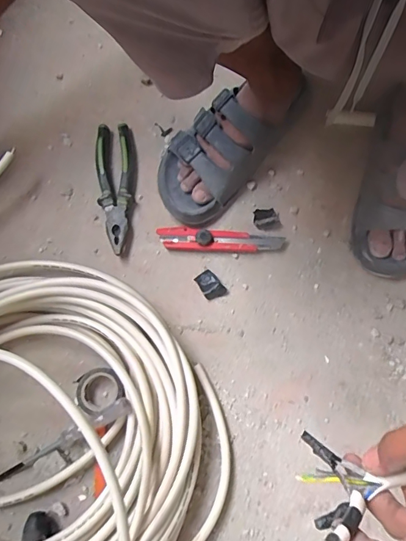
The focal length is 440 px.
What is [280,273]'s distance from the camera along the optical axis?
57.5 cm

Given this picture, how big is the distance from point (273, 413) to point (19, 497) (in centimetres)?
30.2

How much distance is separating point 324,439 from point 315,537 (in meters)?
0.102

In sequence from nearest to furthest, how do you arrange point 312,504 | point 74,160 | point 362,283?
point 312,504 → point 362,283 → point 74,160

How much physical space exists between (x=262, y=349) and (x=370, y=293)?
0.159 m

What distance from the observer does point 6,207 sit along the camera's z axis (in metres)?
0.613

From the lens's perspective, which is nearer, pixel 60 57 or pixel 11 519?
pixel 11 519

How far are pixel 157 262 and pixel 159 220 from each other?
5.8 centimetres

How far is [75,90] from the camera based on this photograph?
64.5 centimetres

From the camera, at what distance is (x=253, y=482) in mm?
521

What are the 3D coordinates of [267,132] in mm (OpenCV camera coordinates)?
(89, -188, 581)

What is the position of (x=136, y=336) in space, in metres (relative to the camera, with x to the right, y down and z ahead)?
(-0.080, 0.078, 0.534)

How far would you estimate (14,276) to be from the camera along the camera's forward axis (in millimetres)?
580

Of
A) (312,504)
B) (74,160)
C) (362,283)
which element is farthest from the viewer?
(74,160)

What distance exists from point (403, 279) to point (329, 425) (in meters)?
0.207

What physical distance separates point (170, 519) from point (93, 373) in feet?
0.590

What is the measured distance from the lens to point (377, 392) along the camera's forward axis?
21.01 inches

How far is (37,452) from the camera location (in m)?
0.538

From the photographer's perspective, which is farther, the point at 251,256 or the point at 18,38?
the point at 18,38

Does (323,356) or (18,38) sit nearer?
(323,356)

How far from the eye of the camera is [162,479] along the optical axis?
483 millimetres

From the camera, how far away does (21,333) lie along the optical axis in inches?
21.64

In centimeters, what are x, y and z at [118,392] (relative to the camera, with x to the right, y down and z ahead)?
(-10.2, 14.7, 54.3)
